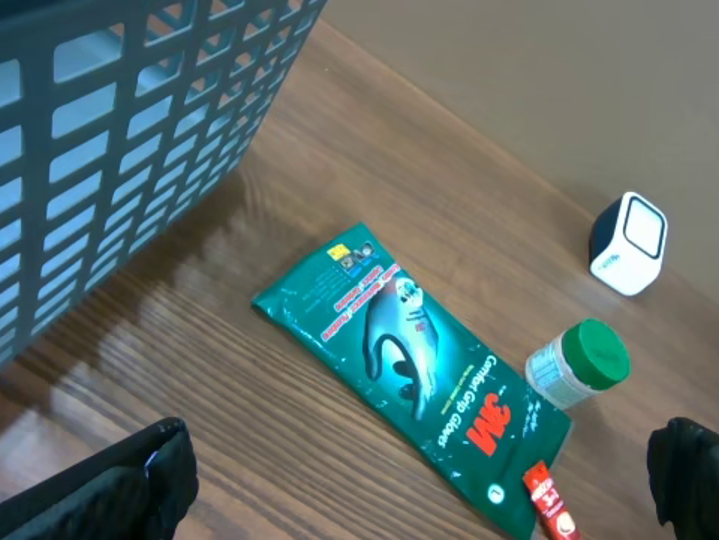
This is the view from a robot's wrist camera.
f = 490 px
To line the gripper up with the bottle, it needs to move 0.137 metres to the right.
The fingertips would draw level with the bottle after a forward move of 0.291 metres.
The distance from the fingertips to the grey grid is 0.227 metres.
